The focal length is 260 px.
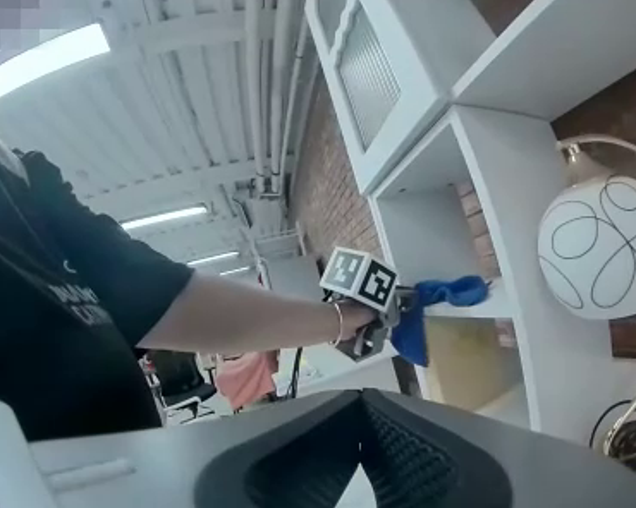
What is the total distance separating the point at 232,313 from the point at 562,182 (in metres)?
0.490

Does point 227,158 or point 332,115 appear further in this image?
point 227,158

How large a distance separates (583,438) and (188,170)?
12.369 feet

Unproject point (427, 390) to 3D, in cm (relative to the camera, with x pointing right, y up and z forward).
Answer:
(21.5, -27.9, 45.5)

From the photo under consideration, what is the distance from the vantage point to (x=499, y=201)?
24.2 cm

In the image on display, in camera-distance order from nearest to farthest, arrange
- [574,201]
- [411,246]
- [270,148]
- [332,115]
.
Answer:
[574,201]
[411,246]
[332,115]
[270,148]

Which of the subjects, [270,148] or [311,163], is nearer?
[311,163]

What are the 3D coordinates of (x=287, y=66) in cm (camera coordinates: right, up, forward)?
(-23.3, 122.7, 153.5)

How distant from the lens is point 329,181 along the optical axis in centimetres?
186.9

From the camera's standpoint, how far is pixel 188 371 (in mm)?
2609

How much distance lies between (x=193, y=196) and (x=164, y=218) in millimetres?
488

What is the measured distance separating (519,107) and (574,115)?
0.591 feet

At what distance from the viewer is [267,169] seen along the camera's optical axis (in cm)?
290.1

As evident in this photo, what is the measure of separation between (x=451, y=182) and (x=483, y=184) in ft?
0.981

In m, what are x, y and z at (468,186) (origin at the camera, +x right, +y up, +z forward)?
(0.397, 0.190, 0.616)

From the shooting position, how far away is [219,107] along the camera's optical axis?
2238 millimetres

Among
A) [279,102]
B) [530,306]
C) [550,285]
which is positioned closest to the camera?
[550,285]

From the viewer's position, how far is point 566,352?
0.217m

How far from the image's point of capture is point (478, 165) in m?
0.247

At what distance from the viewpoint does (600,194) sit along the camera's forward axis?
0.420 ft

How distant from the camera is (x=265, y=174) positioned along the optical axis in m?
2.963

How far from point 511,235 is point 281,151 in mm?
2554
